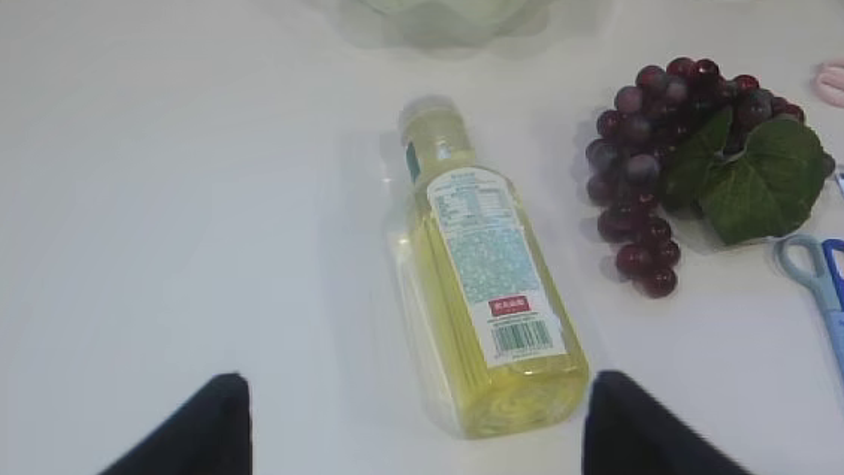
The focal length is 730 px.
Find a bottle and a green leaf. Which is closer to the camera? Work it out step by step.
Bottle: pixel (504, 336), depth: about 33.1 cm
Green leaf: pixel (683, 182), depth: about 43.5 cm
Comparison: 33.1 < 43.5
Answer: bottle
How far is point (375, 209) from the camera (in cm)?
45.4
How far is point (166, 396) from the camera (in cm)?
37.3
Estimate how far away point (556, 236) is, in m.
0.45
